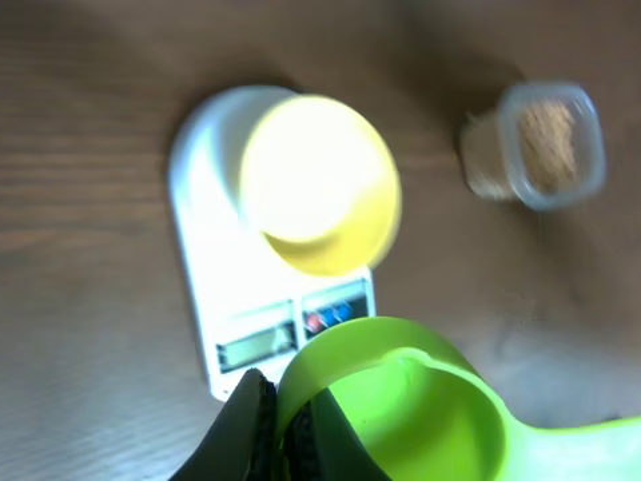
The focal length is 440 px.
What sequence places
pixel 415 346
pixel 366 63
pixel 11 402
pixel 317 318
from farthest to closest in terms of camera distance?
1. pixel 366 63
2. pixel 317 318
3. pixel 11 402
4. pixel 415 346

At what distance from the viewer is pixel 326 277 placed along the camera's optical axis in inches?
11.03

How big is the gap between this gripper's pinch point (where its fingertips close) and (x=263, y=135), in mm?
196

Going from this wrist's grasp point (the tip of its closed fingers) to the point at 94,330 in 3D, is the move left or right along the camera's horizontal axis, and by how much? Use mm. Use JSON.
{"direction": "left", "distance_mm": 139}

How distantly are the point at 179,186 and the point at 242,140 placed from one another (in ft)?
0.171

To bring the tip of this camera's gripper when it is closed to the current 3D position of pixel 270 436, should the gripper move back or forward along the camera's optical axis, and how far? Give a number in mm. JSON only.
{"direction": "back", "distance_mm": 20}

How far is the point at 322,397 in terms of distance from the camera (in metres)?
0.078

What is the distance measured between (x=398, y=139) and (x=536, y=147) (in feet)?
0.504

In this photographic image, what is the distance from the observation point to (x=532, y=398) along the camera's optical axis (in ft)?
1.739

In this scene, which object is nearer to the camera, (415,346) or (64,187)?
(415,346)

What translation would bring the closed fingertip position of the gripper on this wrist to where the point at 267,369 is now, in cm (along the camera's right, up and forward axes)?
(-3.1, -6.3, 22.8)

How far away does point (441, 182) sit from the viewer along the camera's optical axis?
0.466 meters

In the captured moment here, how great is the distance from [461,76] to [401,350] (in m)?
0.479

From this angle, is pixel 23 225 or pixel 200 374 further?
pixel 200 374

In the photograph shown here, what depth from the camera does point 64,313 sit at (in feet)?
0.860

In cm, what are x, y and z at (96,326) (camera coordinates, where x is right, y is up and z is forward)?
(-14.7, -5.7, 27.2)

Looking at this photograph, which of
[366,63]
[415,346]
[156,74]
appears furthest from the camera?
[366,63]

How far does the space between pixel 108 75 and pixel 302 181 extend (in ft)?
0.501

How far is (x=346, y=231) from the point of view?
326 millimetres

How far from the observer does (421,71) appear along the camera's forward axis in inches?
18.12

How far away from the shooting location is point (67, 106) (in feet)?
0.888

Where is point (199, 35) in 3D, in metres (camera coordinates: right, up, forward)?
(-0.093, 0.158, 0.326)

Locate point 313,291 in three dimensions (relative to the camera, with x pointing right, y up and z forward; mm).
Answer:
(-6, -40, 343)

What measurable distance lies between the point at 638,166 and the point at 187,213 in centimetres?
73.8

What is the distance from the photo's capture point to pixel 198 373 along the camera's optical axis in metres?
0.308

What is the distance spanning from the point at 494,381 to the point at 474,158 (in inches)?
9.63

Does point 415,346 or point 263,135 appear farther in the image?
point 263,135
